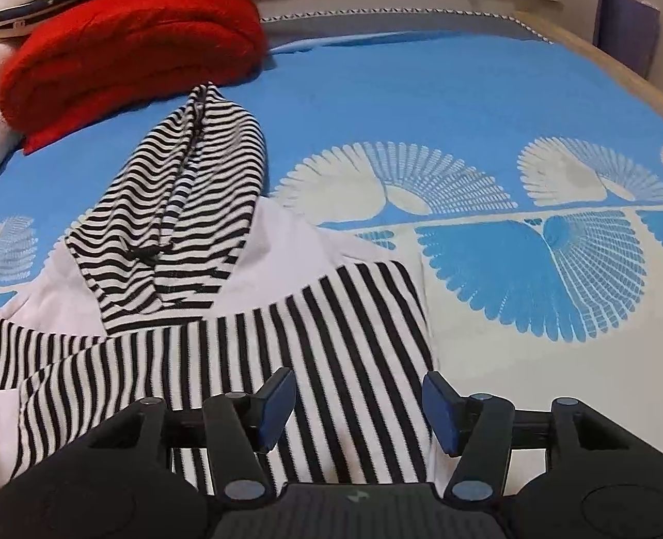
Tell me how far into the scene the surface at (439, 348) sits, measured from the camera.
11.2 inches.
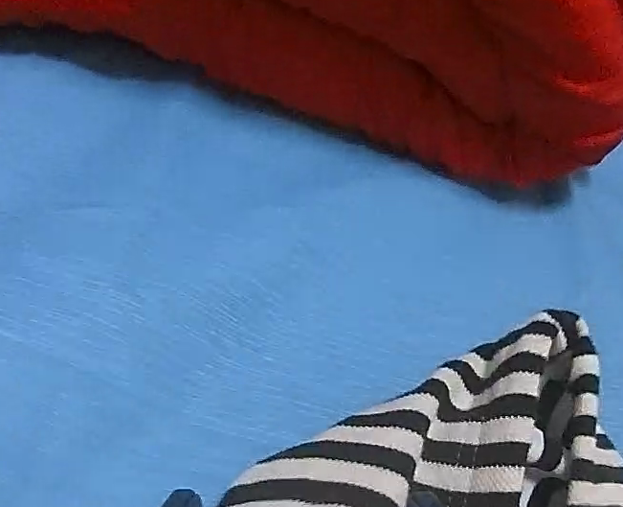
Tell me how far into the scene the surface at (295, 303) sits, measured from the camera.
10.7 inches.
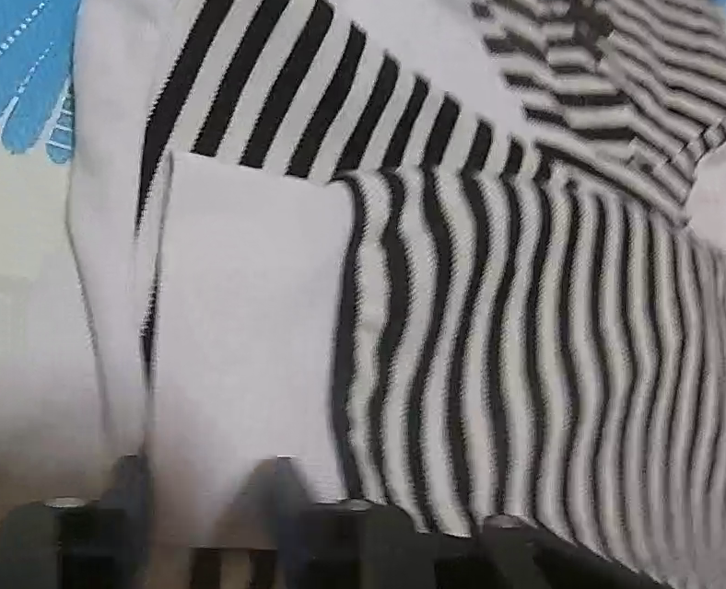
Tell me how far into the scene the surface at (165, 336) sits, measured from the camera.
6.9 inches.
